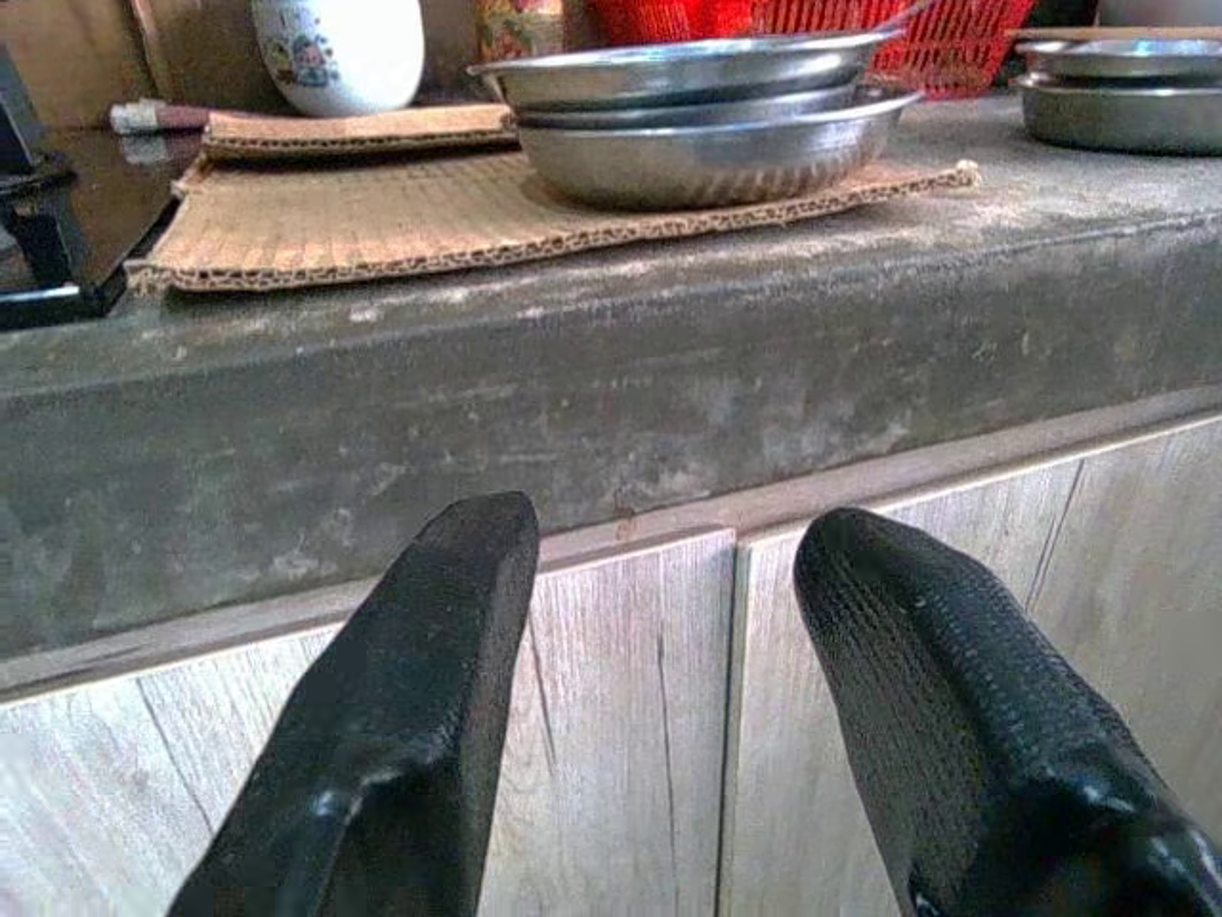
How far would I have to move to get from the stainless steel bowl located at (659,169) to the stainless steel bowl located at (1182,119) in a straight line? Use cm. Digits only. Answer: 27.8
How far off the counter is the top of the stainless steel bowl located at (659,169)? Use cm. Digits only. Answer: 3.8
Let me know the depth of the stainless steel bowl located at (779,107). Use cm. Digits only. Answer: 24.0
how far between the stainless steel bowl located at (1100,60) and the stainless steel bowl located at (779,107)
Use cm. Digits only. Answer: 23.9
